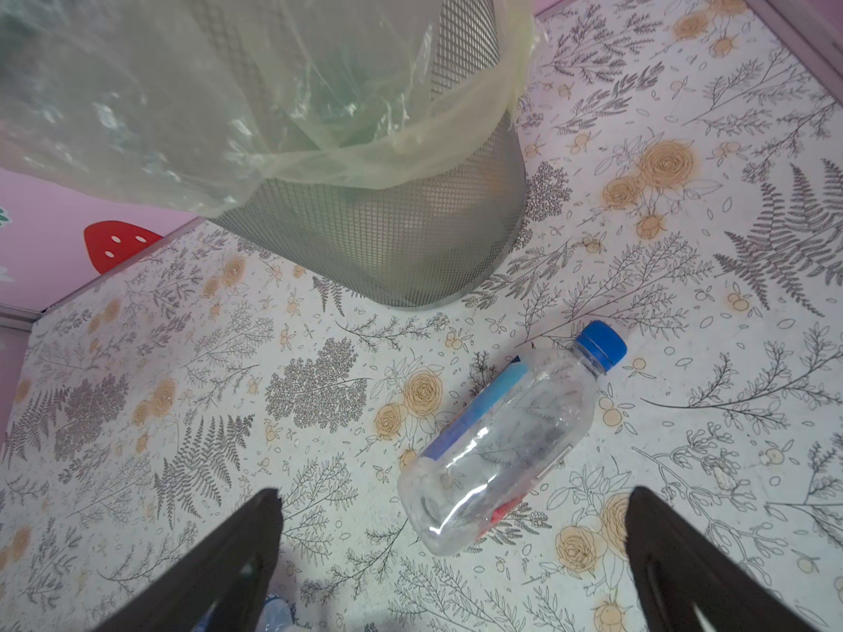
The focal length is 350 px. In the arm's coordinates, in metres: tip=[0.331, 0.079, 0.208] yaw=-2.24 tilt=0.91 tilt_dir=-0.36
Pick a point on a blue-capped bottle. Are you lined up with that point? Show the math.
Blue-capped bottle: at (528, 417)
Where the gripper would land if lowered vertically: (551, 482)
Offset right in the image ≈ -0.014 m
Offset up in the image ≈ 0.044 m
Image right, in the arm's axes = (cos(yaw), sin(yaw)) = (cos(-2.24), sin(-2.24)) = (-0.620, -0.784)
Image up, in the arm's axes = (-sin(yaw), cos(yaw)) = (0.784, -0.620)
Move = offset right · image right + offset up · image up = -0.014 · (-0.620, -0.784) + 0.044 · (0.784, -0.620) = (0.043, -0.016) m
New position = tip + move = (0.331, 0.079) + (0.043, -0.016) = (0.374, 0.063) m
Length of the move = √(0.043² + (-0.016)²) = 0.046 m
Lined up (within 0.02 m)? 0.046 ≥ 0.02, so no
